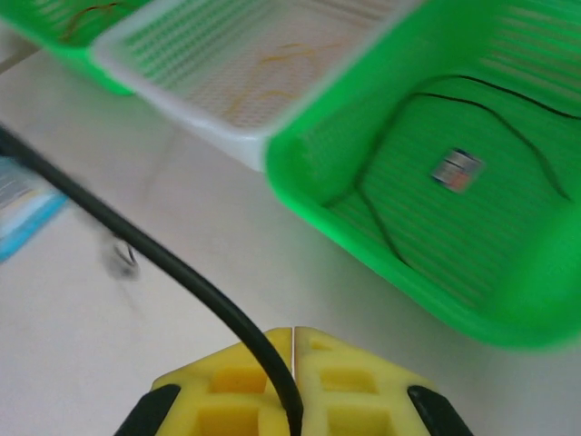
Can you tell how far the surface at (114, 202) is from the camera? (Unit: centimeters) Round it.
41 centimeters
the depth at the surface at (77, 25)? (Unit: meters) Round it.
0.58 meters
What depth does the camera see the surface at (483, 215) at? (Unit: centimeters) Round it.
35 centimeters
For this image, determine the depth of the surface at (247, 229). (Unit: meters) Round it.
0.37 meters
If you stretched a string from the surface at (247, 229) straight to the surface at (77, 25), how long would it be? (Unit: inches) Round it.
19 inches
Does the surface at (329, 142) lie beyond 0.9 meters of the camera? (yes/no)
no
